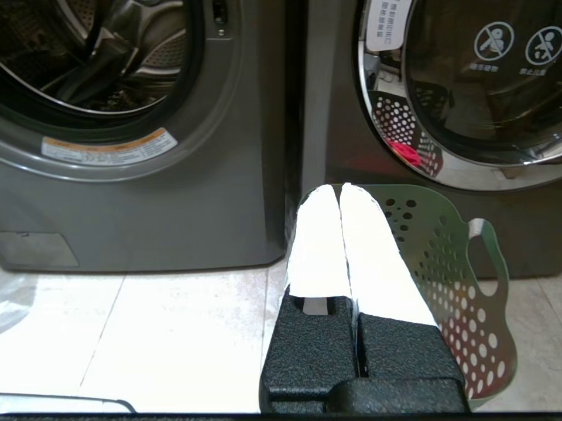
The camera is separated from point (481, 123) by 592 millimetres.
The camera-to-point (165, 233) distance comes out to 806 millimetres.
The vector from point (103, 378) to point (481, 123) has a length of 817 millimetres.
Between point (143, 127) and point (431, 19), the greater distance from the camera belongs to point (143, 127).
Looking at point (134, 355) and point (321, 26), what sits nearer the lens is point (321, 26).
